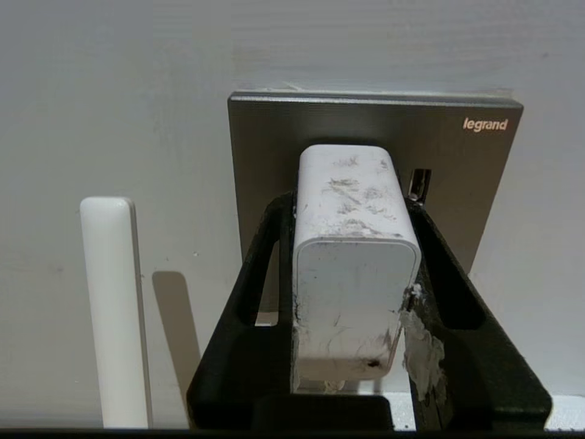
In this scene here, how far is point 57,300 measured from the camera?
172mm

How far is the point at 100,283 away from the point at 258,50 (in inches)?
3.10

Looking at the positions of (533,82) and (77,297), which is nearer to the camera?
(533,82)

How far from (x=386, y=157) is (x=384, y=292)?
1.58 inches

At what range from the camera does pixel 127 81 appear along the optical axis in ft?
0.395

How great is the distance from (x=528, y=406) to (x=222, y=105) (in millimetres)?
108

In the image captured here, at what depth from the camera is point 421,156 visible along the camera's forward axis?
0.392 feet

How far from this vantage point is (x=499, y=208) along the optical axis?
13.8cm

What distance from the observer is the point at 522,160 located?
0.418 ft

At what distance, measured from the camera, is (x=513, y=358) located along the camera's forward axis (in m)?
0.070

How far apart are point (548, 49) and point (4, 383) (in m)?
0.275

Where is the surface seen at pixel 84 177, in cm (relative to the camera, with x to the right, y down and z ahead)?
(-7.2, -1.5, 13.9)

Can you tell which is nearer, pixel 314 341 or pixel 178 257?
pixel 314 341

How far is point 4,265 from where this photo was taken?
0.535ft

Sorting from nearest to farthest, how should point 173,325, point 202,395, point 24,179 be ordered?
point 202,395, point 24,179, point 173,325

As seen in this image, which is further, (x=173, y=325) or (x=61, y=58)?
(x=173, y=325)

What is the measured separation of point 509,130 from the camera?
11.4 cm

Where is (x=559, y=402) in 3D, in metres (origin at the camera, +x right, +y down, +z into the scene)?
(0.136, 0.094, 0.193)

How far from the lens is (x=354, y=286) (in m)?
0.094

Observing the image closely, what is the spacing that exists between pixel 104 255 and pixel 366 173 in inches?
2.89

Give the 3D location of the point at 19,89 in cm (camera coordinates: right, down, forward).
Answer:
(-8.3, -4.0, 12.4)

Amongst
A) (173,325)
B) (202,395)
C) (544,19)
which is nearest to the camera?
(202,395)

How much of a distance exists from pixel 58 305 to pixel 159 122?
4.03 inches
